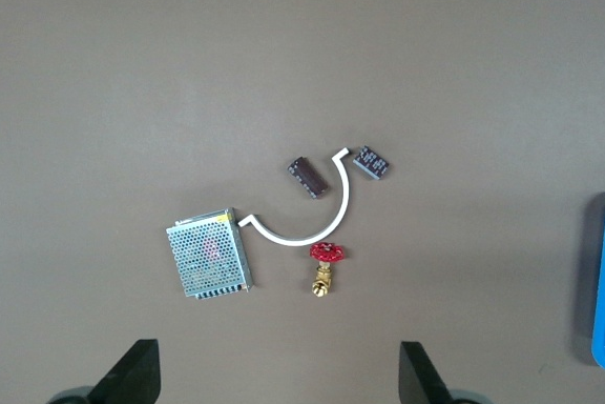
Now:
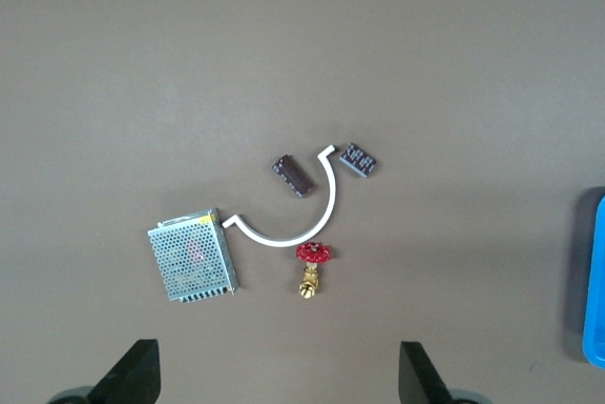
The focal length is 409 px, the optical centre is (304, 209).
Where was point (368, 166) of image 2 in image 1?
[380, 169]
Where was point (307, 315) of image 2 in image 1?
[319, 313]
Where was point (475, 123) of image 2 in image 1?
[486, 128]
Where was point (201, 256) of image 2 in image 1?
[217, 253]
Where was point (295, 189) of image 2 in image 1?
[310, 190]
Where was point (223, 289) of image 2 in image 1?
[237, 287]
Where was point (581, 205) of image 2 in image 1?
[590, 209]
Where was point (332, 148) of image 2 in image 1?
[346, 151]
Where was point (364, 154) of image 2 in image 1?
[378, 156]
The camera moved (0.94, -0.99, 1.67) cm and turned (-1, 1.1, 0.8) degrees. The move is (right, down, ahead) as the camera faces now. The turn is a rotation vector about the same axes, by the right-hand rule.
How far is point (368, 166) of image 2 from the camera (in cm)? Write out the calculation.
Same point in image 1: (380, 169)
Lens distortion: small
Without the rotation = (380, 169) rotated by (1, -1.1, -0.8) degrees = (371, 161)
Shift in y = 161 - 166 = -5 px, too small to triangulate
Depth ≈ 57.2 cm
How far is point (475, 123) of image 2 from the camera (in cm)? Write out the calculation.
Same point in image 1: (486, 128)
Lens distortion: small
Without the rotation = (486, 128) rotated by (1, -1.1, -0.8) degrees = (476, 119)
Shift in y = 119 - 123 = -4 px, too small to triangulate
Depth ≈ 57.4 cm
